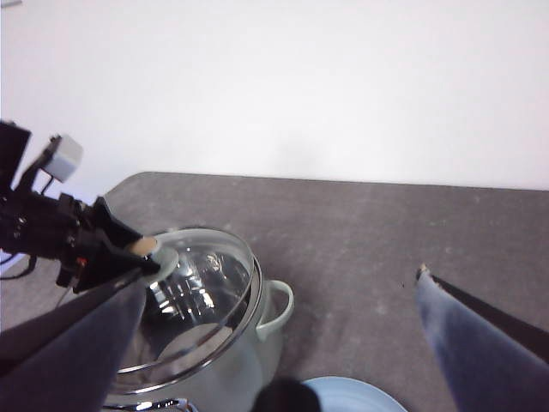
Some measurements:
Operator: Give the horizontal offset in the image from the fingertips to the plate at (340, 394). Use mm.
Robot: right by 69 mm
Operator: How far vertically does the plate at (340, 394) sit from the gripper's forward line, in the gripper's own frame? Use mm.
Robot: down by 299 mm
Operator: How much further along its pointing direction must the tool tip go to reach the level of the plate at (340, 394)? Use mm.
Robot: 228 mm
